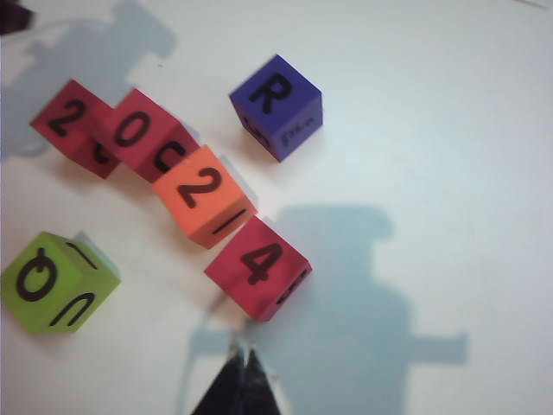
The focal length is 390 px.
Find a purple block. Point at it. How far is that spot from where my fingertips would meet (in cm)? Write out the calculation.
Where the fingertips would meet: pixel (244, 359), depth: about 9.6 cm
Purple block: pixel (276, 105), depth: about 28.9 cm
Ahead = object depth - fingertip depth = 28.9 - 9.6 = 19.3 cm
Right of the fingertips: about 0.6 cm
Down from the fingertips: about -11.1 cm
Straight-line distance = sqrt(ahead^2 + right^2 + down^2) = sqrt(19.3^2 + 0.6^2 + (-11.1)^2) = 22.3 cm
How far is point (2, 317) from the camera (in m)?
0.323
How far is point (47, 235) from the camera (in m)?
0.284
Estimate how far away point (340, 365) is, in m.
0.281
